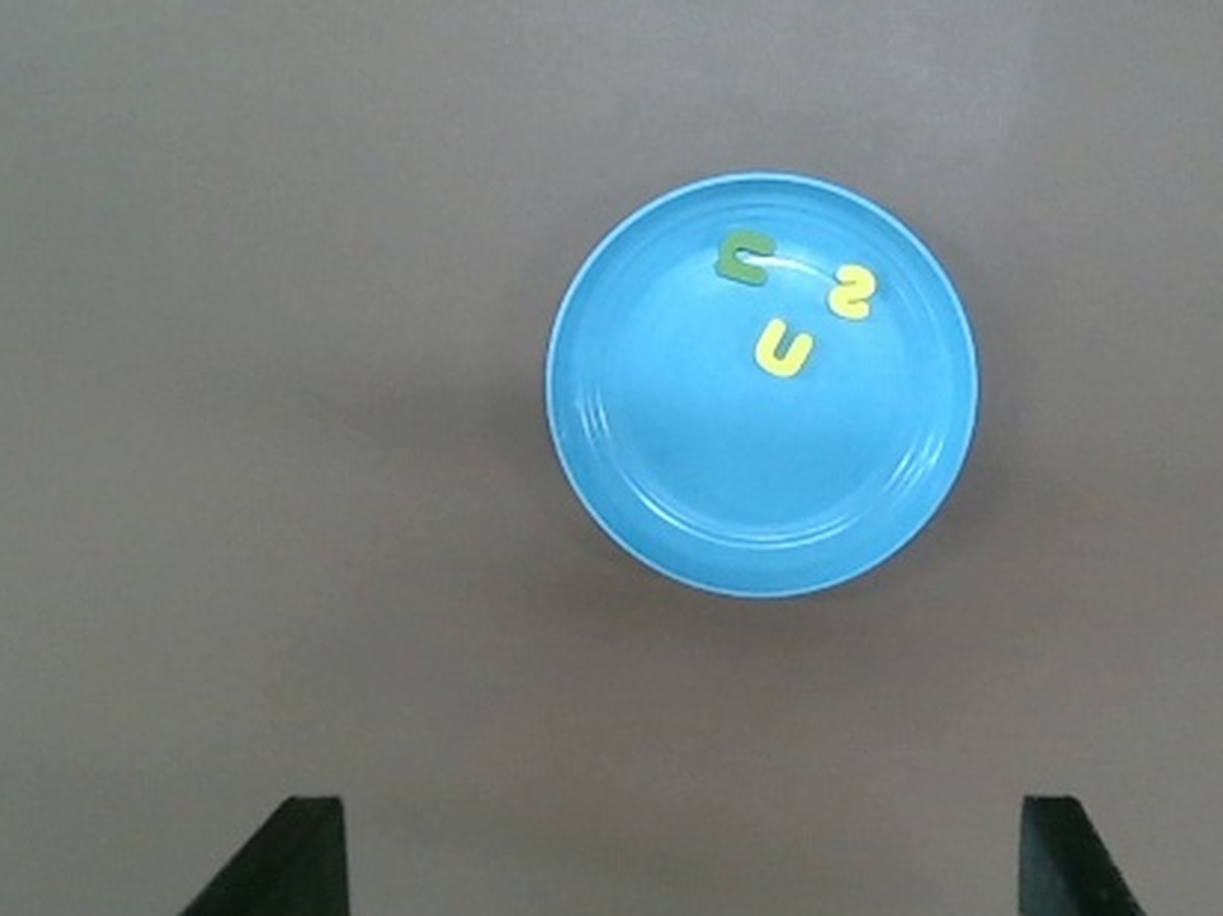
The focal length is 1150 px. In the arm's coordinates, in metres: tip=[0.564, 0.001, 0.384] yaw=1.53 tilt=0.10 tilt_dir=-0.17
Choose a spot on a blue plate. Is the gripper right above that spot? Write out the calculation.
Blue plate: at (760, 359)
Where the gripper would land: (748, 364)
Error right in the picture ≈ 0.006 m
Error up in the picture ≈ 0.002 m
Picture right, in the arm's axes = (cos(yaw), sin(yaw)) = (cos(1.53), sin(1.53)) = (0.041, 0.999)
Picture up, in the arm's axes = (-sin(yaw), cos(yaw)) = (-0.999, 0.041)
Move = error right × picture right + error up × picture up = 0.006 × (0.041, 0.999) + 0.002 × (-0.999, 0.041) = (-0.002, 0.006) m
Goal = tip + move = (0.564, 0.001) + (-0.002, 0.006) = (0.562, 0.007) m
Length of the move = √((-0.002)² + 0.006²) = 0.006 m
Lined up (within 0.02 m)? 0.006 < 0.02, so yes
